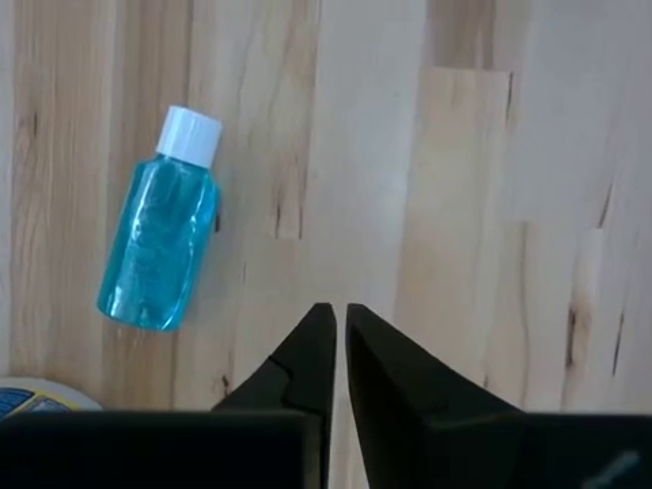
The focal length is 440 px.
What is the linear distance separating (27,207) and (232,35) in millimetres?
118

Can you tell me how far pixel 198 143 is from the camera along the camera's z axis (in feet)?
0.559

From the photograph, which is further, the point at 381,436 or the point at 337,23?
the point at 337,23

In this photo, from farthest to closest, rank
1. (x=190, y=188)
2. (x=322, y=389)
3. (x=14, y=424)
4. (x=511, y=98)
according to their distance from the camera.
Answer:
(x=511, y=98) → (x=190, y=188) → (x=322, y=389) → (x=14, y=424)

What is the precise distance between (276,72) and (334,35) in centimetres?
2.9

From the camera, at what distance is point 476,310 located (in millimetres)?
200

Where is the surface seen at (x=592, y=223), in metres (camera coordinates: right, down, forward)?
(0.116, -0.009, 0.199)

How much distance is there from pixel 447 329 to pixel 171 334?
124 millimetres

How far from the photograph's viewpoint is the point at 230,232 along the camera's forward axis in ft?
0.633

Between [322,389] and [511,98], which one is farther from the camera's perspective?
[511,98]

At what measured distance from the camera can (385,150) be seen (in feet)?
0.631

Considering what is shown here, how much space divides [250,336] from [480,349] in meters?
0.103

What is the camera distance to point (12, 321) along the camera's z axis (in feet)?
0.631

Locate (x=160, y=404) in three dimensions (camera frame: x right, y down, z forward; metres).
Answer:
(-0.077, 0.074, 0.199)

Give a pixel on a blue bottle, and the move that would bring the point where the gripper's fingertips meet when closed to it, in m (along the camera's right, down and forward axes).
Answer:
[158, 223], offset (-0.070, -0.027, 0.063)

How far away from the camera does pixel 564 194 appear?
0.647 ft

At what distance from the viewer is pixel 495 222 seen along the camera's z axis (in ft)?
0.647

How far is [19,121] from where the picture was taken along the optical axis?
0.605 feet
